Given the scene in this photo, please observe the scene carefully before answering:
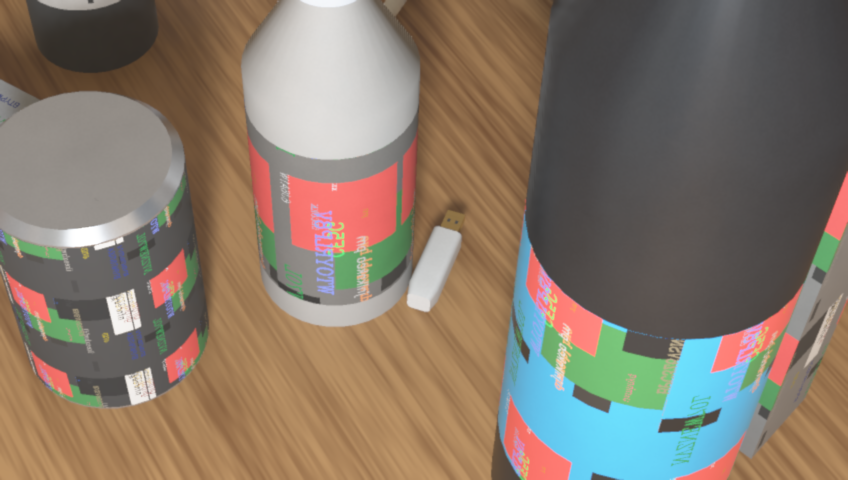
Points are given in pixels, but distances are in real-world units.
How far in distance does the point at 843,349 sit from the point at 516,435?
177 mm

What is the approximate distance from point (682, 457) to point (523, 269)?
83mm

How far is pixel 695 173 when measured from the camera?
35.6 cm

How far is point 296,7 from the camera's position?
494 mm

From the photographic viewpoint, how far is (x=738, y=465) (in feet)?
1.846

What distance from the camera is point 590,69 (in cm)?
35.9

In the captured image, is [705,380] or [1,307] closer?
[705,380]

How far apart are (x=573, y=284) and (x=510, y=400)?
93 millimetres

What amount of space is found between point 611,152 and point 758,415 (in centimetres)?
21.5

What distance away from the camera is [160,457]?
0.557m

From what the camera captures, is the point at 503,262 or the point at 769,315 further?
the point at 503,262

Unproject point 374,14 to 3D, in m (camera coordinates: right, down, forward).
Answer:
(-0.017, -0.079, 0.501)

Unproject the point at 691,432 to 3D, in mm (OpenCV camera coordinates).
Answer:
(84, 61, 452)

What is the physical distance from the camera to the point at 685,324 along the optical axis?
40.4cm

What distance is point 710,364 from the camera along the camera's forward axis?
16.60 inches

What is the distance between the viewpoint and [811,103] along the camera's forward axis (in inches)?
13.71

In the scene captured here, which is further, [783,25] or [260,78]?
[260,78]

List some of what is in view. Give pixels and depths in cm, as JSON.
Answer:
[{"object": "can", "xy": [101, 248], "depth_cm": 49.0}]
